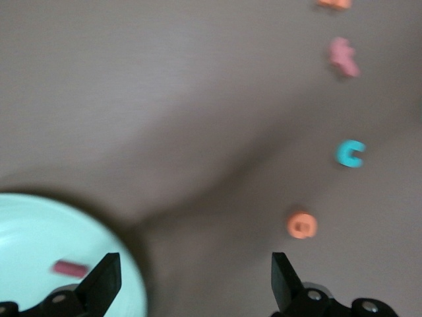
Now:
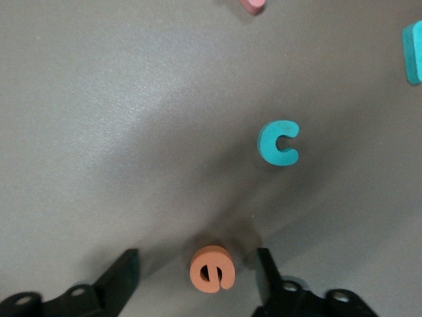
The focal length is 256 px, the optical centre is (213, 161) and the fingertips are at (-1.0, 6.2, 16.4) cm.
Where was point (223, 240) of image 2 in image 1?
[309, 209]
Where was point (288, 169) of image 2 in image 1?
[351, 169]
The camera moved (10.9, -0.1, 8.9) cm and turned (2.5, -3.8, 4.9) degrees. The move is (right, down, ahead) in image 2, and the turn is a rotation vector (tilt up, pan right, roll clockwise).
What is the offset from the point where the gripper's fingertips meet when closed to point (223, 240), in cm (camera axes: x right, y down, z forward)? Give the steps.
Same point in image 1: (309, 209)
Lens distortion: small
With the camera's turn undone = (309, 209) rotated by (-2.5, 3.8, -4.9) degrees = (334, 213)
Shift in x = 334 - 223 = 111 px
Pixels from centre = 334 - 213 = 121 px
Depth = (focal length * move right - pixels from centre * move ahead) / shift = (256 * 10.9 - 121 * 8.9) / 111 = (2790.4 - 1076.9) / 111 = 1713.5 / 111 = 15.4 cm
Right of the camera = (x - centre x) * depth / focal length = (223 - 213) * 15.4 / 256 = 0.6 cm
Down from the camera = (y - centre y) * depth / focal length = (240 - 161) * 15.4 / 256 = 4.8 cm
Offset = (right, down, depth) - fingertips = (0.6, 4.8, 15.4) - (-1.0, 6.2, 16.4) = (1.6, -1.4, -1.0) cm
Would the fingertips close on that exact spot? maybe
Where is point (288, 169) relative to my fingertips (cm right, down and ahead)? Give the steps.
Same point in image 1: (351, 169)
Lens distortion: small
With the camera's turn undone = (351, 169) rotated by (-2.5, 3.8, -4.9) degrees = (375, 168)
Shift in x = 375 - 288 = 87 px
Pixels from centre = 375 - 213 = 162 px
Depth = (focal length * move right - pixels from centre * move ahead) / shift = (256 * 10.9 - 162 * 8.9) / 87 = (2790.4 - 1441.8) / 87 = 1348.6 / 87 = 15.5 cm
Right of the camera = (x - centre x) * depth / focal length = (288 - 213) * 15.5 / 256 = 4.5 cm
Down from the camera = (y - centre y) * depth / focal length = (169 - 161) * 15.5 / 256 = 0.5 cm
Offset = (right, down, depth) - fingertips = (4.5, 0.5, 15.5) - (-1.0, 6.2, 16.4) = (5.5, -5.7, -0.9) cm
Would the fingertips close on that exact spot? no
